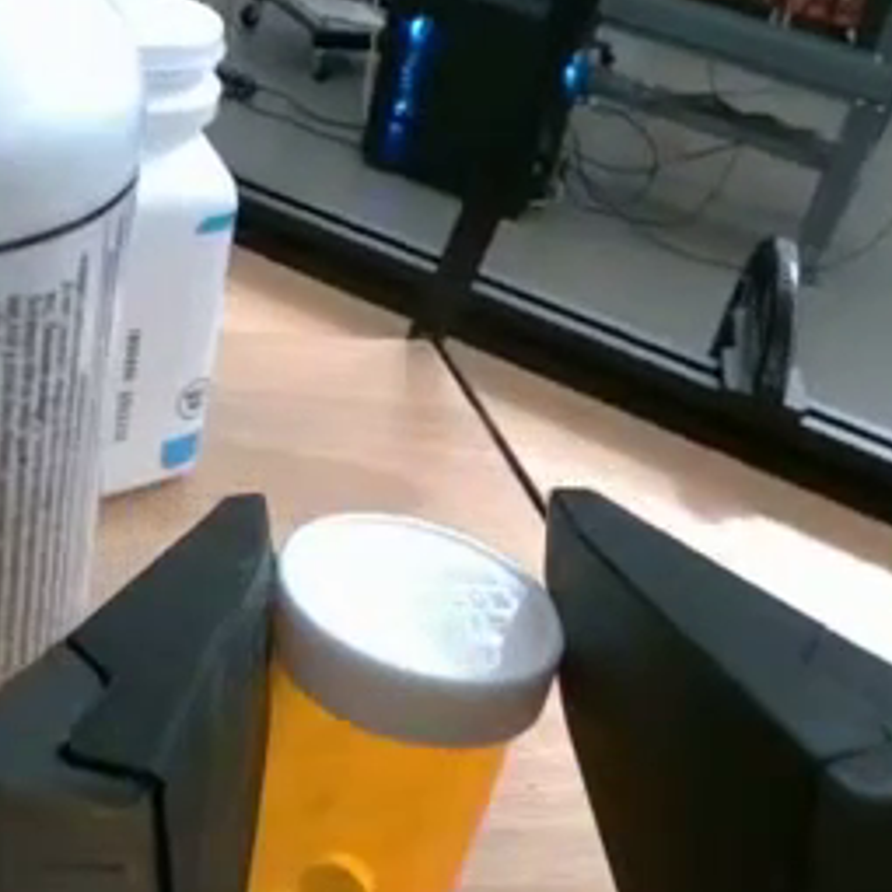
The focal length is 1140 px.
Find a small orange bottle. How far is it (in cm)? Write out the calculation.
Pixel: (414, 624)
Edges: (272, 739), (501, 761)
Size in the image = √((501 − 272)² + (761 − 739)²) = 230 px
True size ≈ 1.9 cm
Depth = focal length × true size ÷ size in the image = 1140 × 1.9 ÷ 230 = 9.4 cm
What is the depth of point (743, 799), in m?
0.07
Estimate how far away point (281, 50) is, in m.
3.60
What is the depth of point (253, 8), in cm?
389.2
